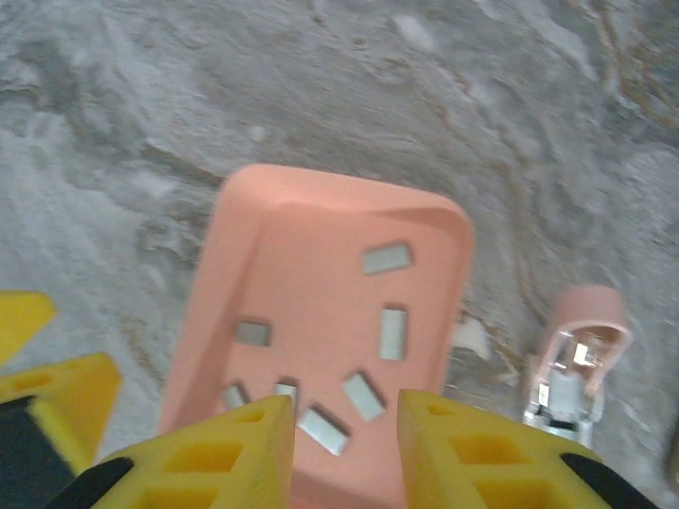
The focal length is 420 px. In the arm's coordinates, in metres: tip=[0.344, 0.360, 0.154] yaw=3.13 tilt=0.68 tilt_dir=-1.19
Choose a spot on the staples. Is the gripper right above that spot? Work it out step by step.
Staples: at (393, 332)
Where the gripper would land: (419, 364)
Error right in the picture: about -0.013 m
Error up in the picture: about 0.017 m
Picture right, in the arm's axes = (cos(yaw), sin(yaw)) = (cos(3.13), sin(3.13)) = (-1.000, 0.012)
Picture up, in the arm's axes = (-sin(yaw), cos(yaw)) = (-0.012, -1.000)
Move = error right * picture right + error up * picture up = -0.013 * (-1.000, 0.012) + 0.017 * (-0.012, -1.000) = (0.013, -0.017) m
Goal = tip + move = (0.344, 0.360) + (0.013, -0.017) = (0.357, 0.343) m
Length of the move = sqrt(0.013^2 + (-0.017)^2) = 0.021 m
Lined up (within 0.02 m)? 0.021 >= 0.02, so no
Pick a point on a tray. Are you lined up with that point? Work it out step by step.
Tray: at (318, 228)
Where the gripper would land: (419, 364)
Error right in the picture: about -0.055 m
Error up in the picture: about 0.077 m
Picture right, in the arm's axes = (cos(yaw), sin(yaw)) = (cos(3.13), sin(3.13)) = (-1.000, 0.012)
Picture up, in the arm's axes = (-sin(yaw), cos(yaw)) = (-0.012, -1.000)
Move = error right * picture right + error up * picture up = -0.055 * (-1.000, 0.012) + 0.077 * (-0.012, -1.000) = (0.054, -0.078) m
Goal = tip + move = (0.344, 0.360) + (0.054, -0.078) = (0.398, 0.282) m
Length of the move = sqrt(0.054^2 + (-0.078)^2) = 0.095 m
Lined up (within 0.02 m)? 0.095 >= 0.02, so no
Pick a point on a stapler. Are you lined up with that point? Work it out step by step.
Stapler: at (576, 358)
Where the gripper would land: (419, 364)
Error right in the picture: about 0.070 m
Error up in the picture: about 0.004 m
Picture right, in the arm's axes = (cos(yaw), sin(yaw)) = (cos(3.13), sin(3.13)) = (-1.000, 0.012)
Picture up, in the arm's axes = (-sin(yaw), cos(yaw)) = (-0.012, -1.000)
Move = error right * picture right + error up * picture up = 0.070 * (-1.000, 0.012) + 0.004 * (-0.012, -1.000) = (-0.070, -0.003) m
Goal = tip + move = (0.344, 0.360) + (-0.070, -0.003) = (0.274, 0.357) m
Length of the move = sqrt((-0.070)^2 + (-0.003)^2) = 0.070 m
Lined up (within 0.02 m)? 0.070 >= 0.02, so no
